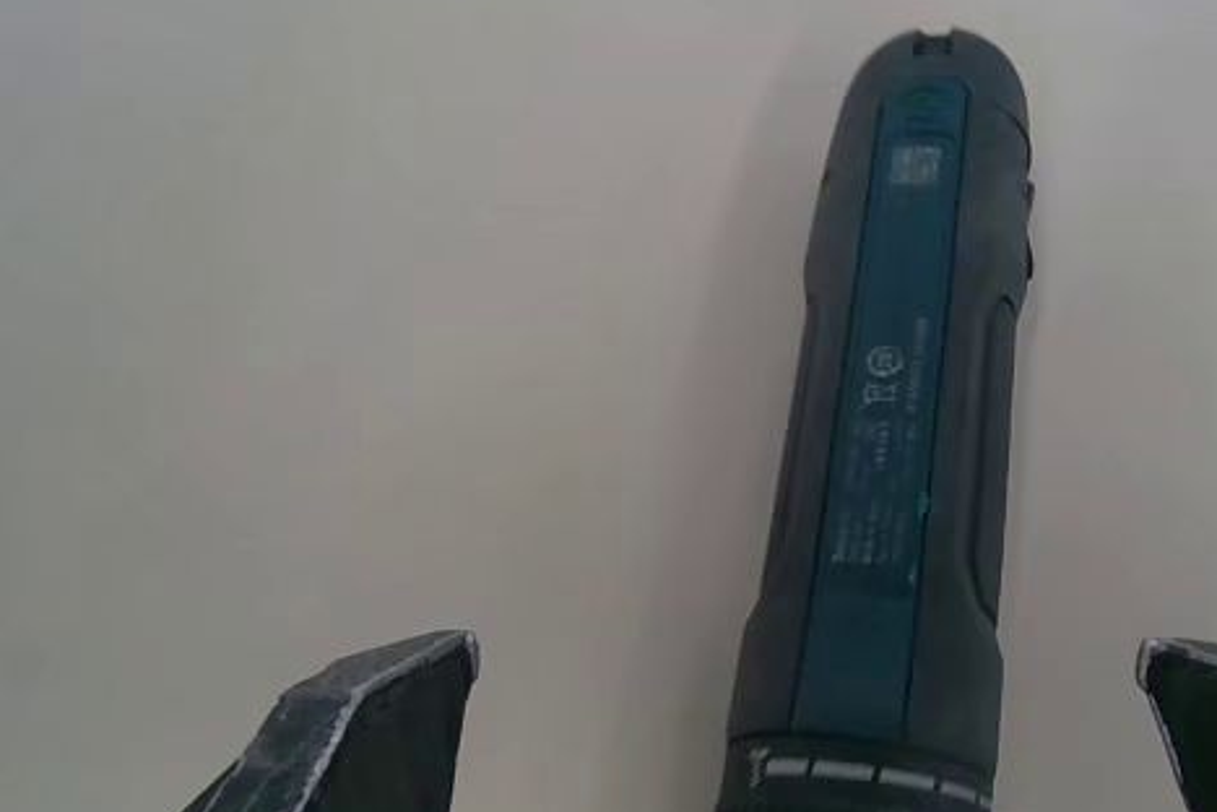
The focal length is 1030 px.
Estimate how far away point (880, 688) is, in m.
0.13
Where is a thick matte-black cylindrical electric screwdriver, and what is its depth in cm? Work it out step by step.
Position in the image: (864, 717)
Opposite edges: (762, 573), (998, 591)
Apparent span = sqrt((998 - 762)^2 + (591 - 573)^2) = 237 px
Real span: about 3.2 cm
Distance from the camera = focal length * real span / apparent span = 1030 * 3.2 / 237 = 13.9 cm
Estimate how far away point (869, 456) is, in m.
0.14
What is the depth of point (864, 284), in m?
0.16
